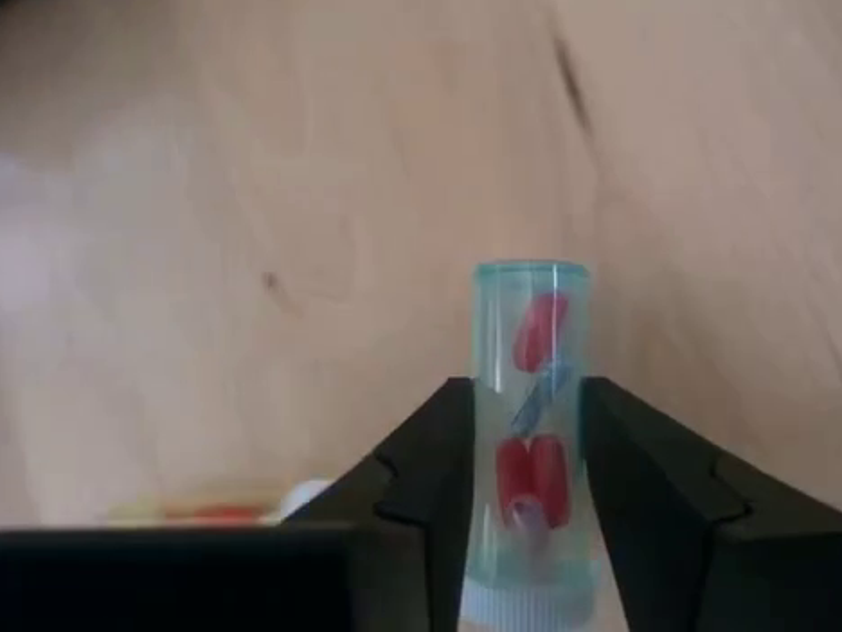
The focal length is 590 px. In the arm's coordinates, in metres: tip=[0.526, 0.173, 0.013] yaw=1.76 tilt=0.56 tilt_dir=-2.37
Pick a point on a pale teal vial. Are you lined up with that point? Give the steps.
Pale teal vial: pixel (531, 370)
Where the gripper would land: (536, 406)
Error right in the picture ≈ 0.001 m
Error up in the picture ≈ 0.007 m
Picture right, in the arm's axes = (cos(yaw), sin(yaw)) = (cos(1.76), sin(1.76)) = (-0.188, 0.982)
Picture up, in the arm's axes = (-sin(yaw), cos(yaw)) = (-0.982, -0.188)
Move = error right × picture right + error up × picture up = 0.001 × (-0.188, 0.982) + 0.007 × (-0.982, -0.188) = (-0.007, 0.000) m
New position = tip + move = (0.526, 0.173) + (-0.007, 0.000) = (0.519, 0.173) m
Distance to move = √((-0.007)² + 0.000²) = 0.007 m
Lined up (within 0.02 m)? 0.007 < 0.02, so yes
